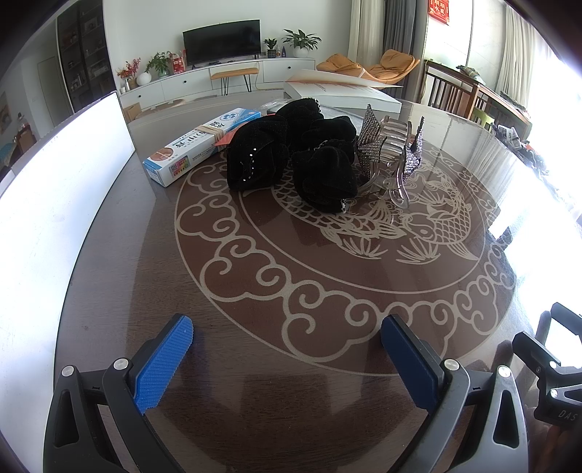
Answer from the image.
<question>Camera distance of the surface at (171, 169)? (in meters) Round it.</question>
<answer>0.18 m.</answer>
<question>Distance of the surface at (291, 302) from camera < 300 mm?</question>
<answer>Yes.</answer>
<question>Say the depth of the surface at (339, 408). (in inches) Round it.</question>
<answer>4 in.</answer>
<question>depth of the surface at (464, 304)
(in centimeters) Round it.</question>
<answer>12 cm.</answer>
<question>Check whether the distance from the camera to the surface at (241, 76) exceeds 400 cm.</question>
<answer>No.</answer>
